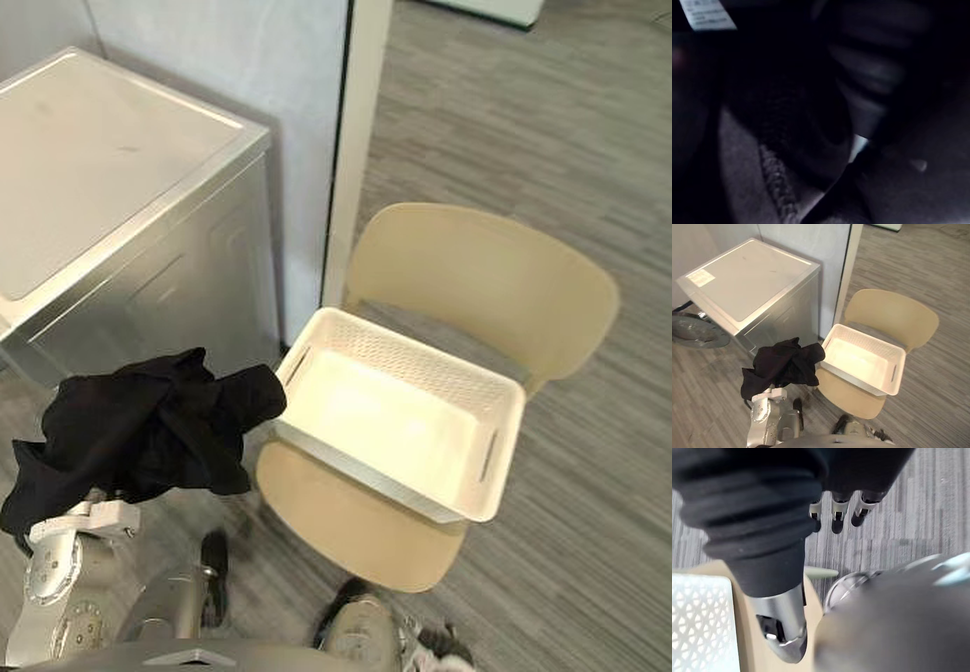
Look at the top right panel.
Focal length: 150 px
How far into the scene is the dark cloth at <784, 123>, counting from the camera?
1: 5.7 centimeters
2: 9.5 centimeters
1

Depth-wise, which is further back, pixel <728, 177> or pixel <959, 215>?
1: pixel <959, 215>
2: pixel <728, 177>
1

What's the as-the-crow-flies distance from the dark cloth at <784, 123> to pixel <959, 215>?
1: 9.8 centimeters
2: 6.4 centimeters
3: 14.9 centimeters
1

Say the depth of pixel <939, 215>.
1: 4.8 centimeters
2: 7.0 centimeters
2

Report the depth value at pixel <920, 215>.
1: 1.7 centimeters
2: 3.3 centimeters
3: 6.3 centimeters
3

